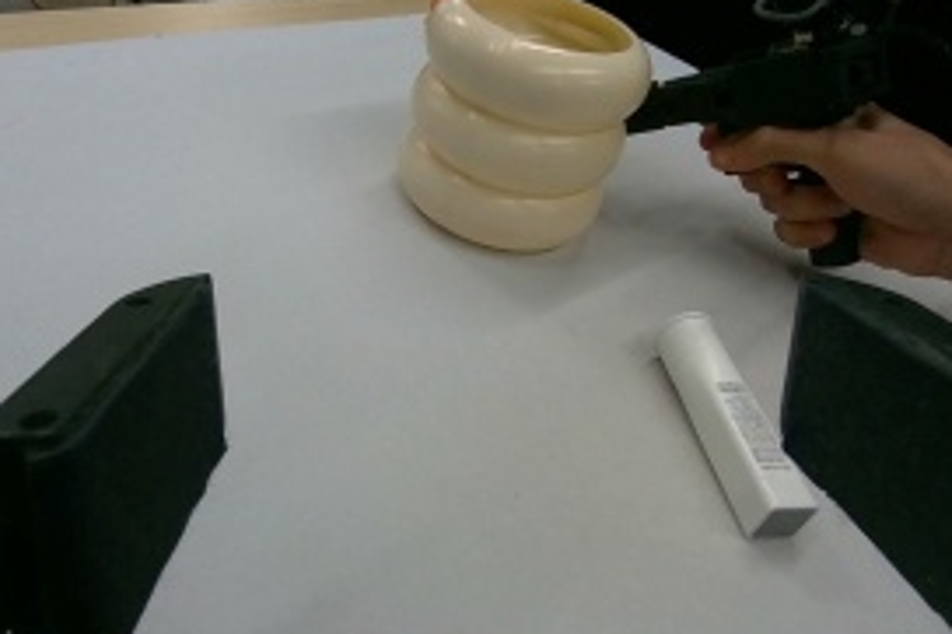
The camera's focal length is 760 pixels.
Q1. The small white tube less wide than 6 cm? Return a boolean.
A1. true

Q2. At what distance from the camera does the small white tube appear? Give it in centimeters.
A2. 25.2

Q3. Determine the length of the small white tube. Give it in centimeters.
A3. 9.2

